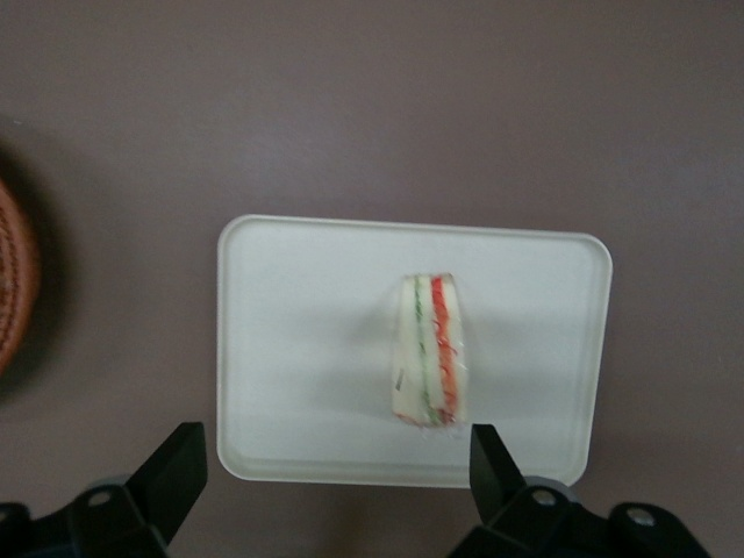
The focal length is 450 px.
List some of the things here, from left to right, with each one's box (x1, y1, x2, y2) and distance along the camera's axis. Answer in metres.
- brown woven basket: [0, 180, 41, 374]; 0.372 m
- white tray: [217, 216, 611, 487]; 0.440 m
- wrapped sandwich: [393, 273, 467, 427]; 0.372 m

